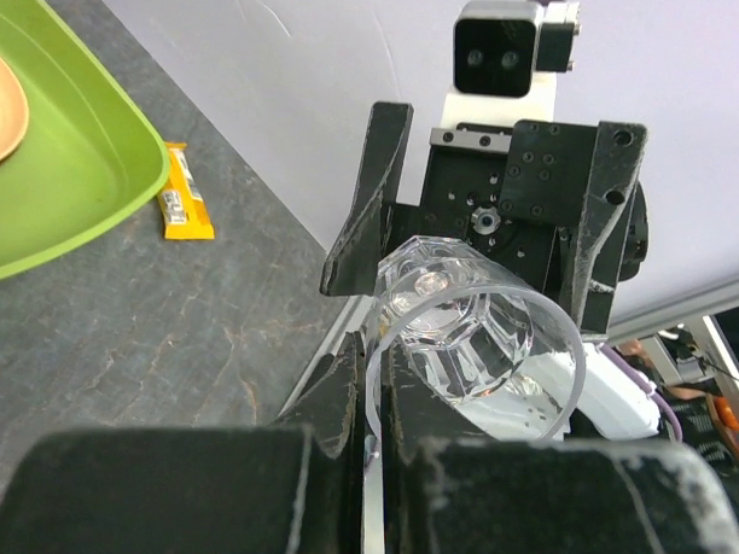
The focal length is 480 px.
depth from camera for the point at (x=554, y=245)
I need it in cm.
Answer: About 23.6 centimetres
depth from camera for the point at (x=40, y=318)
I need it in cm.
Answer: About 44.2 centimetres
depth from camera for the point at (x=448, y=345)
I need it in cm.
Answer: About 17.6 centimetres
